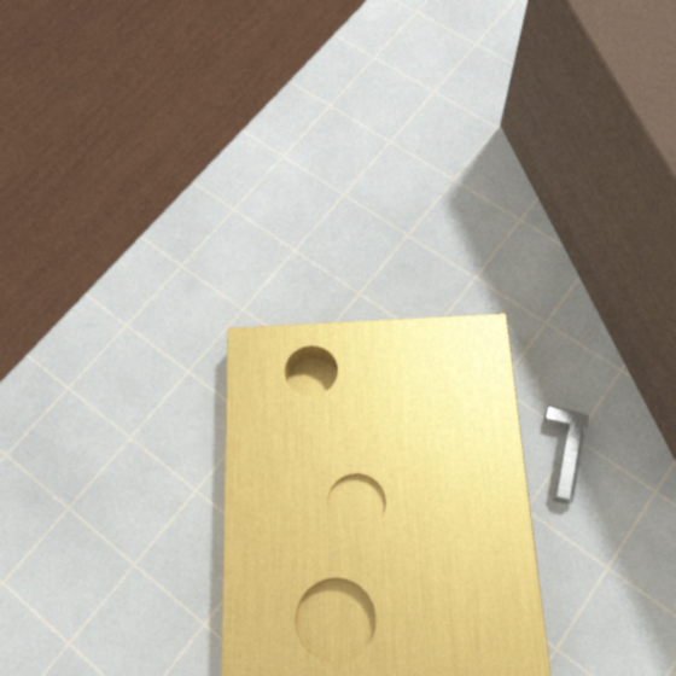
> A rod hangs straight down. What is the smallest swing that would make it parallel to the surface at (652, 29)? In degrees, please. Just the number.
90
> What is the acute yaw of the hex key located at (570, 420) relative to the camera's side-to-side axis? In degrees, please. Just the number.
75
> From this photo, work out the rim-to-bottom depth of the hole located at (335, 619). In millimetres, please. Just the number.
6
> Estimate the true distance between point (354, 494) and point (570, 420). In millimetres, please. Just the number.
95
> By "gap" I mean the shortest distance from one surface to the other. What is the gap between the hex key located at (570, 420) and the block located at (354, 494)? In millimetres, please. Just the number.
11
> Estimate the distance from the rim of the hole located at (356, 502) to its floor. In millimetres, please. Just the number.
4
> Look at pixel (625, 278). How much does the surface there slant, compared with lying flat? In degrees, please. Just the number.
90
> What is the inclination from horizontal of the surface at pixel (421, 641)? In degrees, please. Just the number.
0
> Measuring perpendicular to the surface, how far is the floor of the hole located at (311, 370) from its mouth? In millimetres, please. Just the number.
15
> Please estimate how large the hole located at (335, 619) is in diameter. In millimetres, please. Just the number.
30
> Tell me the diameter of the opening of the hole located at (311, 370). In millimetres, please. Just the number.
22
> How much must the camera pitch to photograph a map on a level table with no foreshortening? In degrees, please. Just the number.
23
